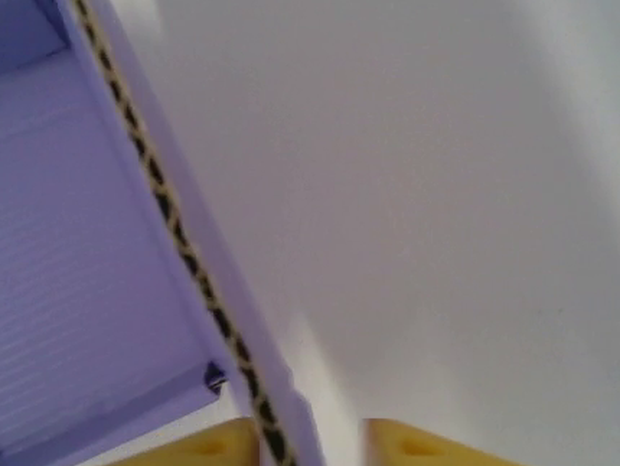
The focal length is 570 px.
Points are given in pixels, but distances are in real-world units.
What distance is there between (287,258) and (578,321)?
113 mm

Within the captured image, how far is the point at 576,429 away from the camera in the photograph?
208mm

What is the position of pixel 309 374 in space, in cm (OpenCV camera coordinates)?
(0.0, 5.2, 20.8)

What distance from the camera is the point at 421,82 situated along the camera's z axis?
0.224 meters

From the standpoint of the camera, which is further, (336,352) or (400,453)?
(336,352)

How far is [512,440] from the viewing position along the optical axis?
0.207m

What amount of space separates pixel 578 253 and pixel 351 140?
9.8cm

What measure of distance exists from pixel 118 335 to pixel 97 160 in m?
0.067

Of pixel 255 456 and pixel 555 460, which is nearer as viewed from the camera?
pixel 255 456

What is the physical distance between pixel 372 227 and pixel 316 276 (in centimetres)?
2.9

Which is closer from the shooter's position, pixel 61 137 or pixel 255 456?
pixel 255 456

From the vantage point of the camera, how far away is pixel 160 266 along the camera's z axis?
211 millimetres

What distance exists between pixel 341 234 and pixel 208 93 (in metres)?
0.076

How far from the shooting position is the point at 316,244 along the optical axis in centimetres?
21.4

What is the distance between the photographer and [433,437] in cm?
8.3

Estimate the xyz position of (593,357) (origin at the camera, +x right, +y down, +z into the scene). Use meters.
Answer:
(0.107, 0.047, 0.211)

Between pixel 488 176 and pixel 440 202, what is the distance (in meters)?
0.022

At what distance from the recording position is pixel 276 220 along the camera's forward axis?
0.215 m

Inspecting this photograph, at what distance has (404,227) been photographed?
0.216 metres

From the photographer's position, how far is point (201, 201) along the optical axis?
21.5 centimetres

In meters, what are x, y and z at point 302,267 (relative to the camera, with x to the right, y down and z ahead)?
(-0.003, 0.013, 0.213)
